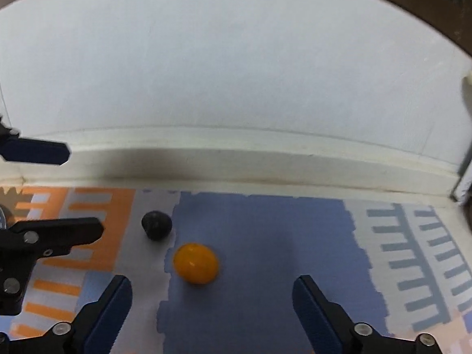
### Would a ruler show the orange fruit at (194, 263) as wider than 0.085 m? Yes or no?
No.

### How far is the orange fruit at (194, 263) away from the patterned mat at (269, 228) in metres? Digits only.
0.092

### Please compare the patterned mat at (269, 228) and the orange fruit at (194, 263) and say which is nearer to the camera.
orange fruit

